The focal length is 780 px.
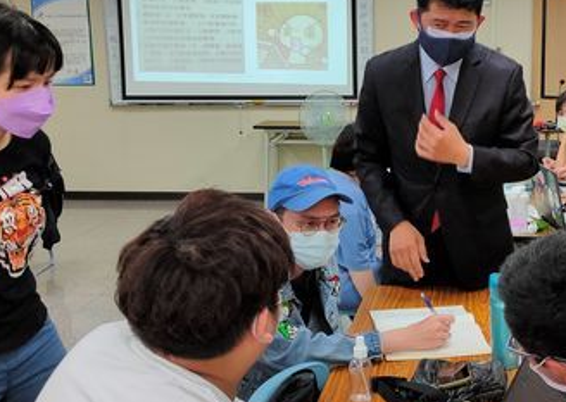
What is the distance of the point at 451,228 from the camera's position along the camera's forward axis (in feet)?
6.76

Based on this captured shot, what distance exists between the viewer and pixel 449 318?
187cm

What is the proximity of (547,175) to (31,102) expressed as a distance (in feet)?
8.16

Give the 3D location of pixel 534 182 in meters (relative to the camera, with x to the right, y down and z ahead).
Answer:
(1.24, -0.09, 3.77)

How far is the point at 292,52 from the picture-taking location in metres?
7.63

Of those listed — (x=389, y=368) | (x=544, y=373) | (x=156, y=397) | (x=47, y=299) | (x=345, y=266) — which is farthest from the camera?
(x=47, y=299)

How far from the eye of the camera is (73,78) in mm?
8105

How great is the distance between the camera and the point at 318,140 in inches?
275

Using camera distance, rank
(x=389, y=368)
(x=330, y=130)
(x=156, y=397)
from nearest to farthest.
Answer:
1. (x=156, y=397)
2. (x=389, y=368)
3. (x=330, y=130)

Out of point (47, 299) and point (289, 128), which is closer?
point (47, 299)

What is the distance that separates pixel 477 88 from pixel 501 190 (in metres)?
0.29

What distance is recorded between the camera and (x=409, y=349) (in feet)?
5.88

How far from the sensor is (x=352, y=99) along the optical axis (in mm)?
7477

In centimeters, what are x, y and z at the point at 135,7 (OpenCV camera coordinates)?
(-142, -187, 781)

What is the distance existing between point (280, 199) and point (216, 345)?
1.02 m

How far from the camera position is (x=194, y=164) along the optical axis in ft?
26.4

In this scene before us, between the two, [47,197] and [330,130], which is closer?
[47,197]

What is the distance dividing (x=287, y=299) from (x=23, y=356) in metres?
0.62

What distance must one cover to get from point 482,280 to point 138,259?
1.40 meters

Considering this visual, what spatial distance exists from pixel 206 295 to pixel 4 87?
1.00 metres

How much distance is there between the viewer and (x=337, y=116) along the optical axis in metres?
6.93

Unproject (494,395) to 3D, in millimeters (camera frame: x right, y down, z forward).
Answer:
(427, 395, 1543)
